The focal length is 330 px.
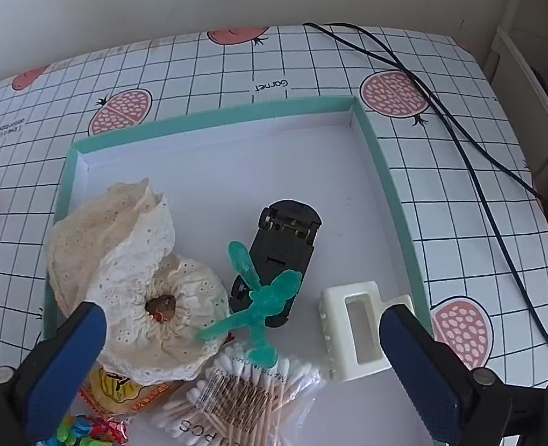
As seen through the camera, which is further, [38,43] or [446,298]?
[38,43]

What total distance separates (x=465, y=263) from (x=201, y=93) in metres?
0.256

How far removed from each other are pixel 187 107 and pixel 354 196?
160 millimetres

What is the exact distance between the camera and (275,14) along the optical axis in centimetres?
34.8

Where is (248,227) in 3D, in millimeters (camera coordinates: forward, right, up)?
(217, -17, -3)

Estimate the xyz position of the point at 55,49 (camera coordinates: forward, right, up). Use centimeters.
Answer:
(35.5, -31.3, 25.2)

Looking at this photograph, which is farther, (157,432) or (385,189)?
(385,189)

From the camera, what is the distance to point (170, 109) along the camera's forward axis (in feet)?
0.884

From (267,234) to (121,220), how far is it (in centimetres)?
8.1

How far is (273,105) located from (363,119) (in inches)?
2.59

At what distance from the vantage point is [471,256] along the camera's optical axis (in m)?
0.204

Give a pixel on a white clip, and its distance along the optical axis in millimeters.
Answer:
(353,329), 164 millimeters

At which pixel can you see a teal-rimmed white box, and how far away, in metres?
(385, 173), 0.203 metres

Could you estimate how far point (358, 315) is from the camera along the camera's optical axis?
0.553 feet

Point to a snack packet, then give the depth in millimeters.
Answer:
(116, 389), 150 millimeters

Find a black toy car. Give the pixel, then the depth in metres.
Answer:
[288,238], 0.187 metres

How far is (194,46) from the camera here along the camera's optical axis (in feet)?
1.006

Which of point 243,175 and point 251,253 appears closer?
point 251,253

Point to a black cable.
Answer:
[479,150]

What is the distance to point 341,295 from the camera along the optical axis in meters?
0.167

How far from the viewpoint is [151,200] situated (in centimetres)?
16.3

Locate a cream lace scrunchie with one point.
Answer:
(132, 276)

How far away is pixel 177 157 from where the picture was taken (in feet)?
0.792
